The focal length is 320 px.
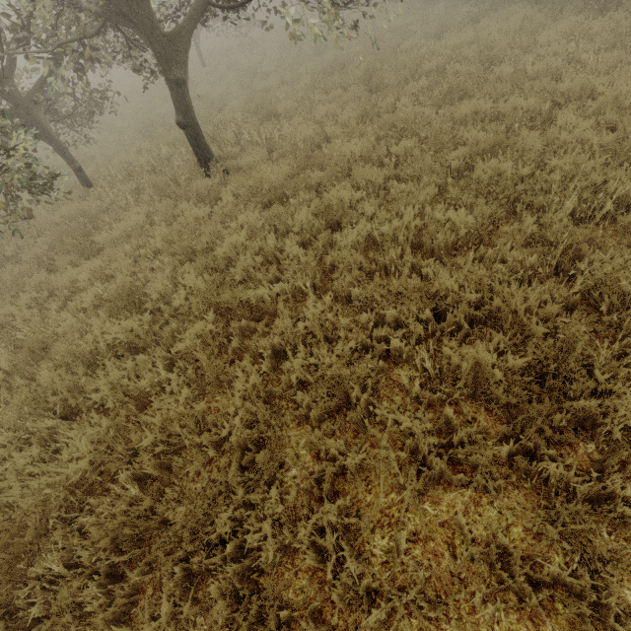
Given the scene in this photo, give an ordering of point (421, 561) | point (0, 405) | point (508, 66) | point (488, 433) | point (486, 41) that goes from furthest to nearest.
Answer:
point (486, 41), point (508, 66), point (0, 405), point (488, 433), point (421, 561)

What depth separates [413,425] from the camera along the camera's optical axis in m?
2.86

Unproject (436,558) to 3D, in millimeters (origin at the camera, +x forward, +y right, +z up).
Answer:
(2316, 887, -1784)

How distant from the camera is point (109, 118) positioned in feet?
55.9

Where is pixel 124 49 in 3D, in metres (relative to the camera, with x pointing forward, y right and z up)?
(8.77, -5.31, 7.39)

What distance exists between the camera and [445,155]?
5.55m

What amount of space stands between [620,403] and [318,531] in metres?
2.41

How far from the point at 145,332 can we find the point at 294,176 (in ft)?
13.1

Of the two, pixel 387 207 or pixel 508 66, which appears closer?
pixel 387 207

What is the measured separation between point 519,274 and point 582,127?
3449mm

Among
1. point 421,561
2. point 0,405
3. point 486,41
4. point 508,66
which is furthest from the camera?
point 486,41

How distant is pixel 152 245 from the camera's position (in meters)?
5.64

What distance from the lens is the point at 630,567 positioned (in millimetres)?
2049

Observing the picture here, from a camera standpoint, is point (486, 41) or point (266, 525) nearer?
point (266, 525)

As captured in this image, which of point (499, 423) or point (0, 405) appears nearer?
point (499, 423)

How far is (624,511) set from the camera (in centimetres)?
200

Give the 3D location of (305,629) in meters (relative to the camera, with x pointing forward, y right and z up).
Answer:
(2.09, -0.07, -2.08)

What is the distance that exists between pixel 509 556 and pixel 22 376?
6172 millimetres

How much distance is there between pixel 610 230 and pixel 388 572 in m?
4.47

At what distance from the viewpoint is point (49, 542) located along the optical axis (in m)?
2.77

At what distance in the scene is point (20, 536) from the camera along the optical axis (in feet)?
9.66

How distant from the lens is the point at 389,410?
2.81 m

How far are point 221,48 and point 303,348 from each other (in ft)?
102
